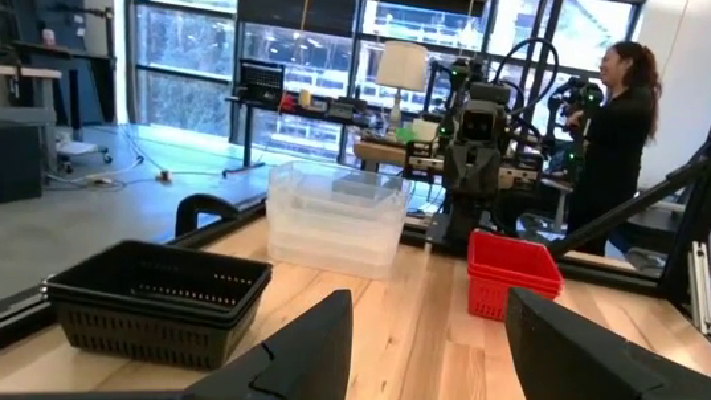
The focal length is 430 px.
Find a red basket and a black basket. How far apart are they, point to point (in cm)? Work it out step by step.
Red basket: at (522, 257), depth ≈ 64.9 cm
Black basket: at (192, 309), depth ≈ 33.6 cm
Gap across the image ≈ 35.7 cm
Depth gap = 64.9 − 33.6 = 31.3 cm
Straight-line distance = √(gap across the image² + depth gap²) = √(35.7² + 31.3²) = 47.5 cm
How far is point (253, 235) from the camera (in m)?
0.679
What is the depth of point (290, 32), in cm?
411.5
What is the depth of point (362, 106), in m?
3.687
